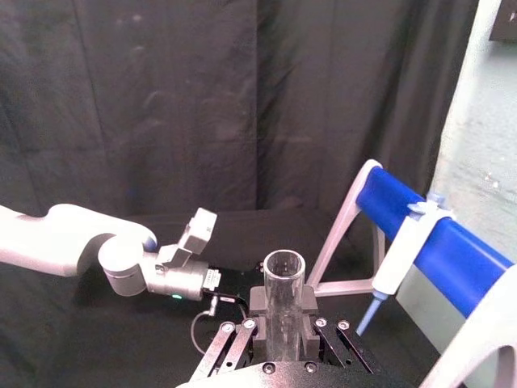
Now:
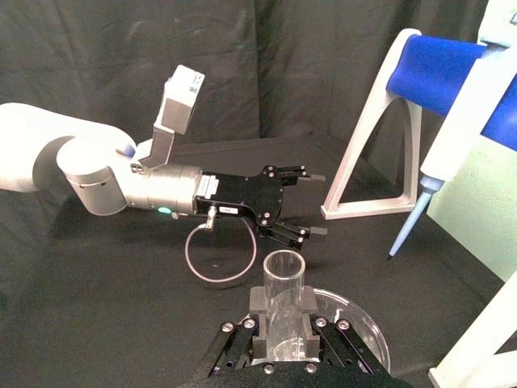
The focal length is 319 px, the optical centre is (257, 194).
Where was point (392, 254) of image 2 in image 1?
hidden
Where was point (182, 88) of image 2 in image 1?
[201, 228]
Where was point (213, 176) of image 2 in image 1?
[217, 270]
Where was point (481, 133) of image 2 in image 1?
[413, 263]
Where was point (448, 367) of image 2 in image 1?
out of view
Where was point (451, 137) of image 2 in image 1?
[391, 265]
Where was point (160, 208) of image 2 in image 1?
[173, 295]
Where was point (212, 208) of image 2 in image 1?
[215, 297]
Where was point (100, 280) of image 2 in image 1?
[118, 347]
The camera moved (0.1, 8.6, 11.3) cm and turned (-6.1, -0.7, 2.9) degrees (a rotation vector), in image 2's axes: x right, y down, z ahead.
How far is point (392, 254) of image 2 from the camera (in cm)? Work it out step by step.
In image 1: hidden, so can't triangulate
Depth by eye ~ 34.8 cm
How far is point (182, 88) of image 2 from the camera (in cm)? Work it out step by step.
In image 1: (201, 228)
Lens distortion: small
Without the rotation = (201, 228) rotated by (6.1, 0.7, -2.9) degrees = (206, 197)
Parallax in y = 197 - 88 = 109 px
Pixels from centre = 197 - 194 = 3 px
Depth = (focal length * move down - pixels from centre * move ahead) / parallax = (319 * 8.6 - 3 * 11.3) / 109 = (2743.4 - 33.9) / 109 = 2709.5 / 109 = 24.9 cm
